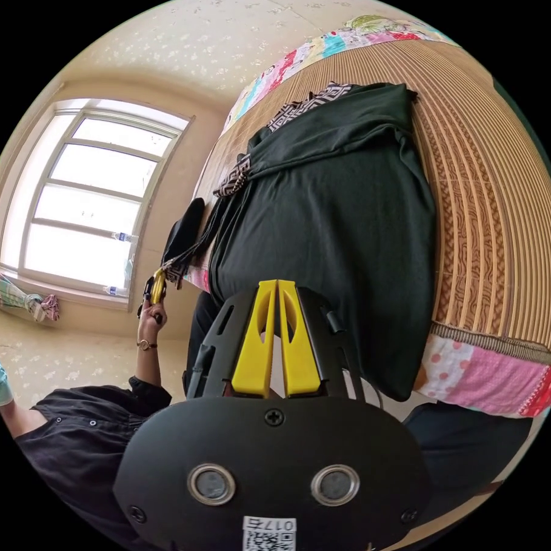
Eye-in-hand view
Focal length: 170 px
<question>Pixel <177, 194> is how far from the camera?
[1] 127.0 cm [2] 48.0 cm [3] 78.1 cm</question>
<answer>1</answer>
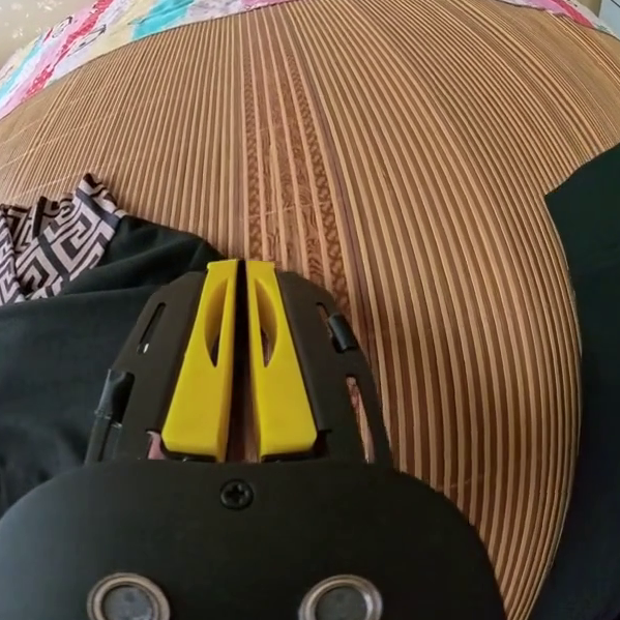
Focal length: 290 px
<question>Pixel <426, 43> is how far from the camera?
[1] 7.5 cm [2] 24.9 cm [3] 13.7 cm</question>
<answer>2</answer>
